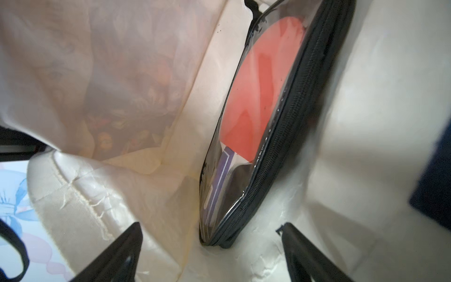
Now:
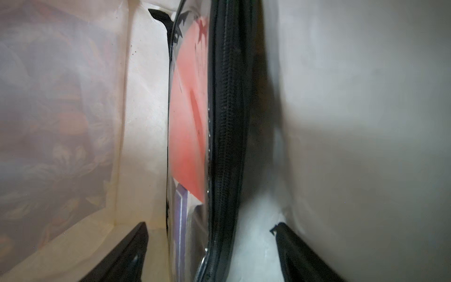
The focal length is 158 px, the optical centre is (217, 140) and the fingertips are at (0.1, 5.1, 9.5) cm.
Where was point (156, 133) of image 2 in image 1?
[213, 103]
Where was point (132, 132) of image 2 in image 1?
[195, 96]
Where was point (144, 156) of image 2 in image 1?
[197, 118]
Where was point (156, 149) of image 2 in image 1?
[208, 116]
